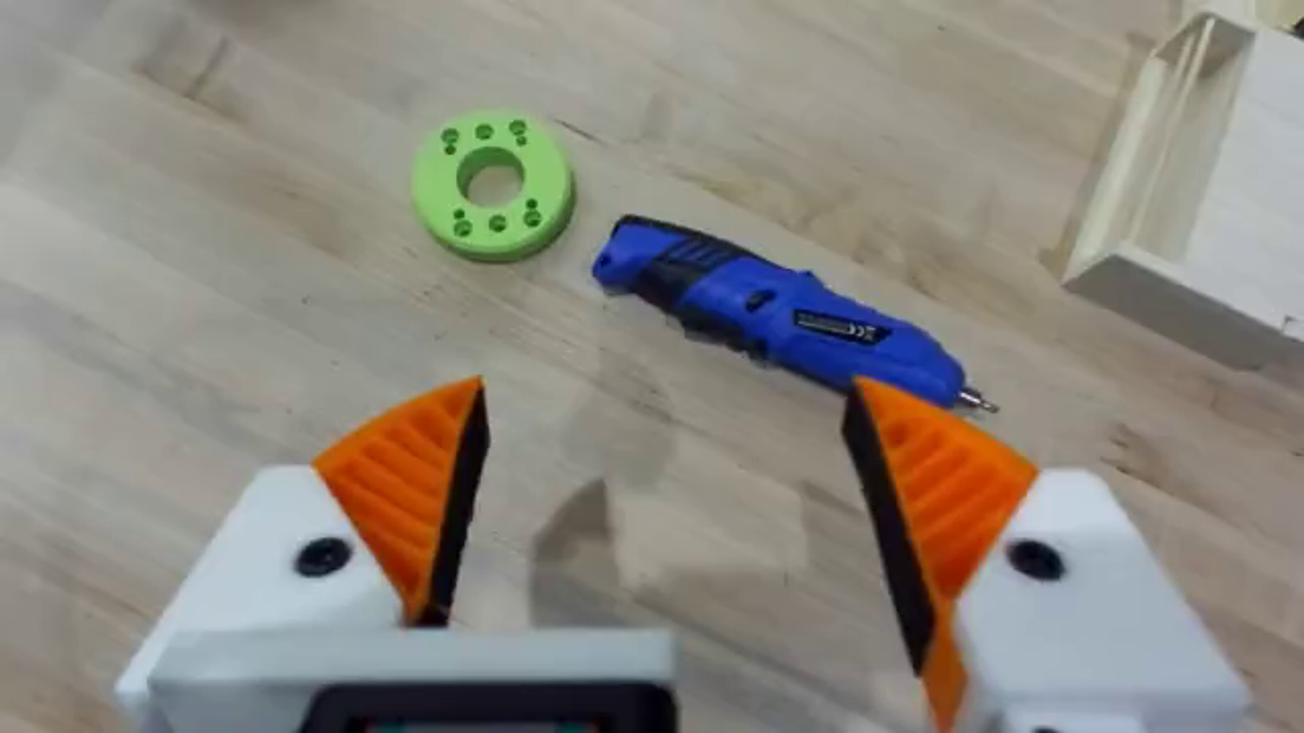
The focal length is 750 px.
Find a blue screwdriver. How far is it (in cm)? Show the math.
Location: (748, 304)
Edge pixels: (604, 248), (970, 387)
Size in the image = sqrt((970 - 604)**2 + (387 - 248)**2) = 392 px
Real size ~ 20.4 cm
Depth = focal length * real size / size in the image = 750 * 20.4 / 392 = 39.0 cm
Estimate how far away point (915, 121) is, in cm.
46.7
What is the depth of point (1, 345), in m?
0.400
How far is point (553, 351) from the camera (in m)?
0.416
